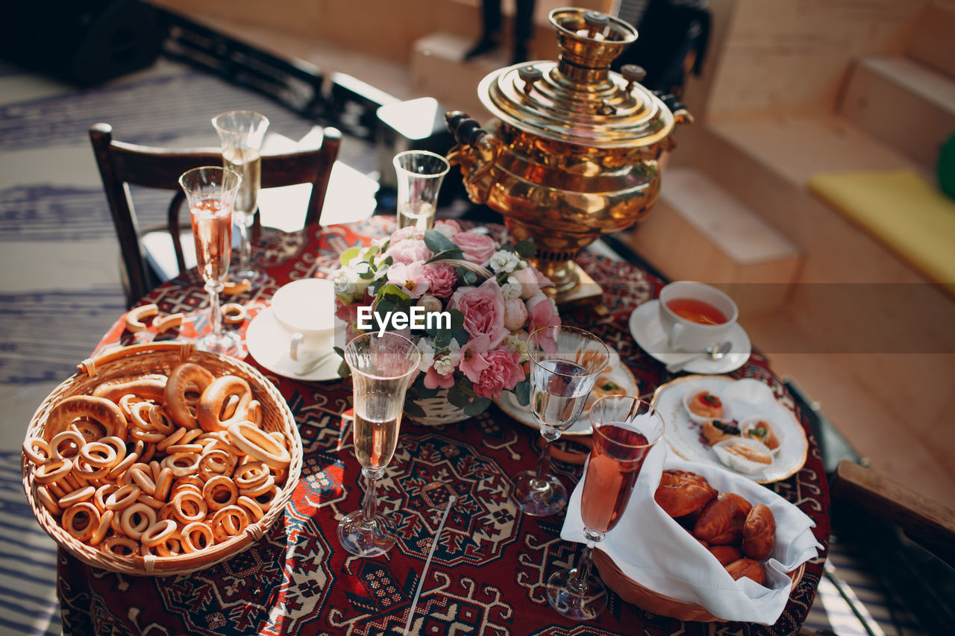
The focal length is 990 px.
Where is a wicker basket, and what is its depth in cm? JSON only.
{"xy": [166, 364], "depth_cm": 119.2}
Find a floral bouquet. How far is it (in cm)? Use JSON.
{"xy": [464, 303], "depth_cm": 112.3}
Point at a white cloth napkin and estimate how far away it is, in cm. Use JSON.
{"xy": [691, 560], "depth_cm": 99.2}
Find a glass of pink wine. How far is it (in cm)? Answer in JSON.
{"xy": [604, 495], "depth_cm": 95.6}
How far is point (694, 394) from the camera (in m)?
1.29
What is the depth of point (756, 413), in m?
1.27
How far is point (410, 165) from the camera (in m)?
1.32
